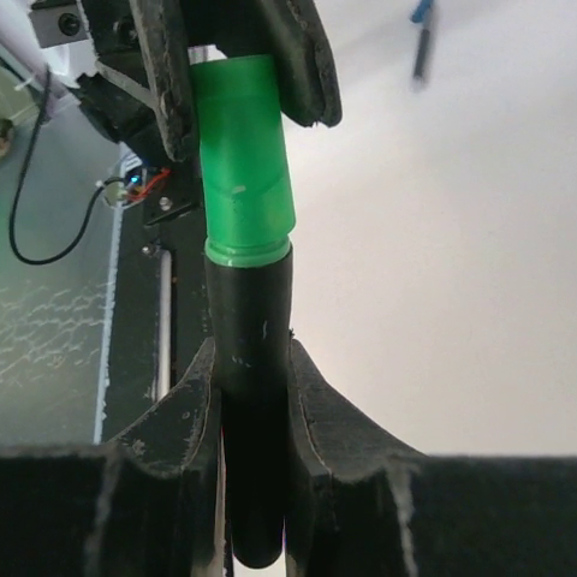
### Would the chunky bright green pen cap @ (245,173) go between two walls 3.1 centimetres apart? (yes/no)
Yes.

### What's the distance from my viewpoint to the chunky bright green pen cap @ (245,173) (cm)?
8.3

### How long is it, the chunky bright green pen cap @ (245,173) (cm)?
3.3

